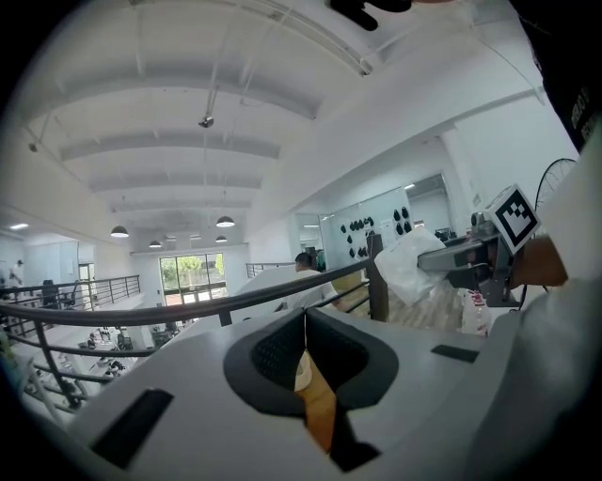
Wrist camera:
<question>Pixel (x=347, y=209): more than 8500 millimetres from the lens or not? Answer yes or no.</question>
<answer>No.</answer>
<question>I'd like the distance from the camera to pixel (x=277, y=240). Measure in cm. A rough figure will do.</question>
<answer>407 centimetres.</answer>
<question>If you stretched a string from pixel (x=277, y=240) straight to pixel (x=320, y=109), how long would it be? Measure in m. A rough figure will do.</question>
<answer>3.28 metres.</answer>
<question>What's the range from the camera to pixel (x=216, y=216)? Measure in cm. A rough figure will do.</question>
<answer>566 centimetres.</answer>
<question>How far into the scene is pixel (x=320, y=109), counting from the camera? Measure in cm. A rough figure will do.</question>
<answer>196 centimetres.</answer>
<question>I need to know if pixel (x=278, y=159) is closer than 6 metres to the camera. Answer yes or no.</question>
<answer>Yes.</answer>
